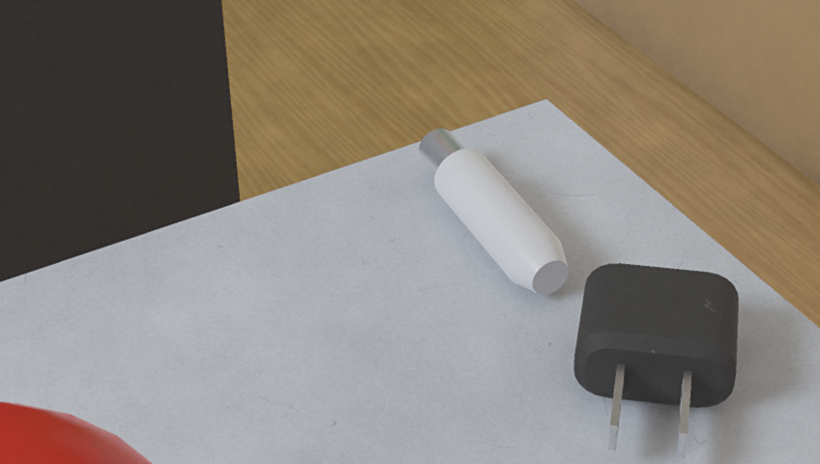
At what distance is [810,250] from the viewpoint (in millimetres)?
1513

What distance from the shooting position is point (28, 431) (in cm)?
22.4

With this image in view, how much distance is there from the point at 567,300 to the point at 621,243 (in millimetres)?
24

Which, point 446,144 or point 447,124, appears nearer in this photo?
point 446,144

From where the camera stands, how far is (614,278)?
1.093 ft

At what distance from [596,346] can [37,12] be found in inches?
13.56

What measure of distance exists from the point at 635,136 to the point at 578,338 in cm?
135.6

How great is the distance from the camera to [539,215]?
37.9 centimetres

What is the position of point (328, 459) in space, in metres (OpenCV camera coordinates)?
(-0.016, 0.043, 0.318)

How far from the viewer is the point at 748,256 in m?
1.51

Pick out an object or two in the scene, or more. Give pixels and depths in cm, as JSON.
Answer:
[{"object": "plug", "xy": [658, 339], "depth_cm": 31.9}]

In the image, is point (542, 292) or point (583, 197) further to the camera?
point (583, 197)

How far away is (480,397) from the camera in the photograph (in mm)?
331

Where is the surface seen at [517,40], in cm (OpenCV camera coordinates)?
(11.7, -20.8, 181.4)

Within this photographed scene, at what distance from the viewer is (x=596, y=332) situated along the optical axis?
321 millimetres

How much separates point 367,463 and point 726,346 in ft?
0.24

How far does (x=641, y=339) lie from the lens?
0.32 metres

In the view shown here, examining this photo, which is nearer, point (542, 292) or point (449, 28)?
point (542, 292)
